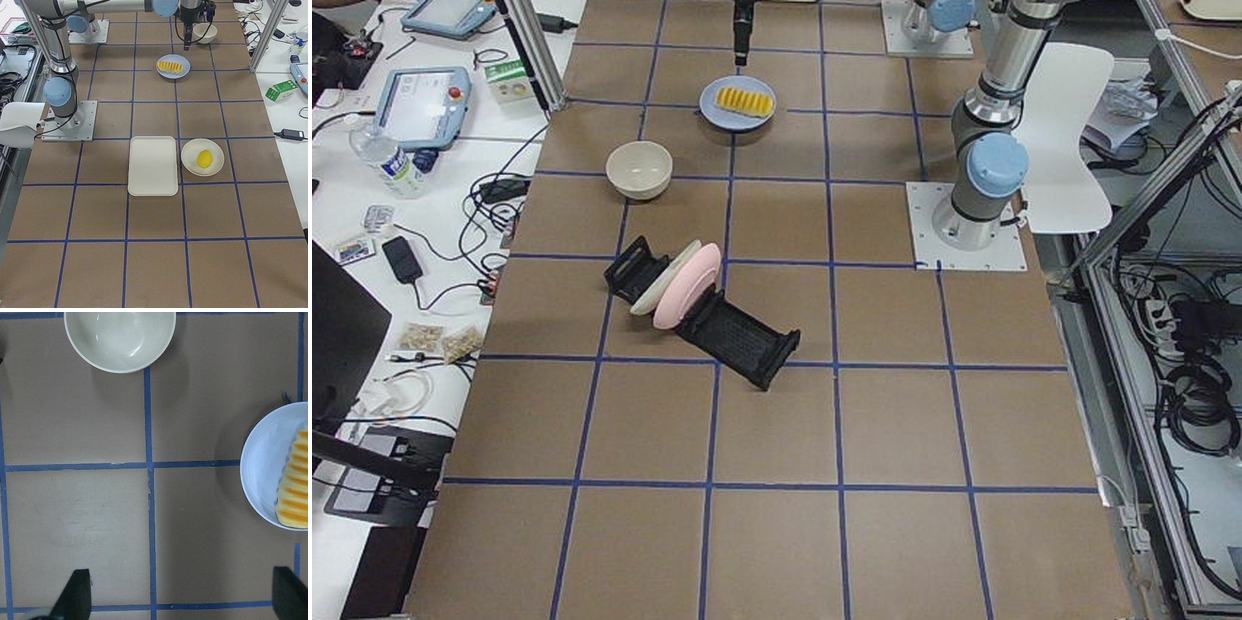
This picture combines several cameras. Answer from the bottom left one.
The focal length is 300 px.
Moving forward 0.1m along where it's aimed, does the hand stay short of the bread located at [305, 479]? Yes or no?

yes

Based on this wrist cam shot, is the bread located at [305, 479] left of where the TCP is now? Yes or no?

no

